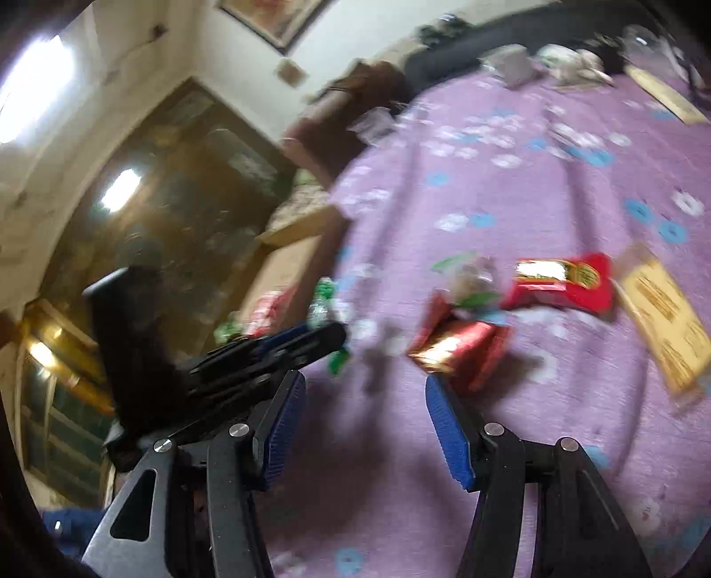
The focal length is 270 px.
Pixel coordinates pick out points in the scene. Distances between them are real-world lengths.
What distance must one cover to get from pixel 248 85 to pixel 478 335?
3391 millimetres

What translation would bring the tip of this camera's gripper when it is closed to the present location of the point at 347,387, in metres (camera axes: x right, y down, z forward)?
(-0.013, 0.026, 0.076)

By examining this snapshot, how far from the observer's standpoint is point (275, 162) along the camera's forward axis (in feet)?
9.864

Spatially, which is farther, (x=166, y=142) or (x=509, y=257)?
(x=166, y=142)

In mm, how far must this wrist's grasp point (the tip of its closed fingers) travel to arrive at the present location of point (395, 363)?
64

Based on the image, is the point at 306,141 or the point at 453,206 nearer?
the point at 453,206

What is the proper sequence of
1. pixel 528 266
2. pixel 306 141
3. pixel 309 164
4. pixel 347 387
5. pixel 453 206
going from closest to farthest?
pixel 528 266 → pixel 347 387 → pixel 453 206 → pixel 306 141 → pixel 309 164

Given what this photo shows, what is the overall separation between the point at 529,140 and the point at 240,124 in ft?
11.858

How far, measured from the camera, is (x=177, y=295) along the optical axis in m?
2.615

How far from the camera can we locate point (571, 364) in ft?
0.344

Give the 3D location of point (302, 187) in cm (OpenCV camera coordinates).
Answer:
(-65.2, -127.5, 271.3)

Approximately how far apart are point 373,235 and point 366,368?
0.147m

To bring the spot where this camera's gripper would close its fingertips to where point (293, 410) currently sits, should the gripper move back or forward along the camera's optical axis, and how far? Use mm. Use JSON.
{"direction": "back", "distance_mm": 37}

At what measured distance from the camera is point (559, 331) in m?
0.119

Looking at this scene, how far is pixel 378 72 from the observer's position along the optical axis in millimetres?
1249

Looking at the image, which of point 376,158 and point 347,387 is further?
point 376,158

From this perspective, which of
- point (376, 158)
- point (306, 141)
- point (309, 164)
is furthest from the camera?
point (309, 164)

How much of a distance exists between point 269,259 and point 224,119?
334.8 centimetres

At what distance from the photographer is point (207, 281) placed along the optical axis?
2.800 meters

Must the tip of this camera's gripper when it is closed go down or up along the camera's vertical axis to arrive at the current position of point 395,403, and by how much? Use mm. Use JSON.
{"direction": "down", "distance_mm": 27}

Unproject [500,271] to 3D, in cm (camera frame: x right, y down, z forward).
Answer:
(9.4, -2.4, 17.0)

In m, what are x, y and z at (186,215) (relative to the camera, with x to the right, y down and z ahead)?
(-1.998, -1.029, 2.519)

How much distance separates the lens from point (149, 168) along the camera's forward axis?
211.1cm

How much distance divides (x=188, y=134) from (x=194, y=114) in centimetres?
31.4

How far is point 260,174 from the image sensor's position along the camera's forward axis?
9.619 feet

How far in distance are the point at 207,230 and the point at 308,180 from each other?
1.299 meters

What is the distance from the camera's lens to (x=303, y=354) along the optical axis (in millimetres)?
166
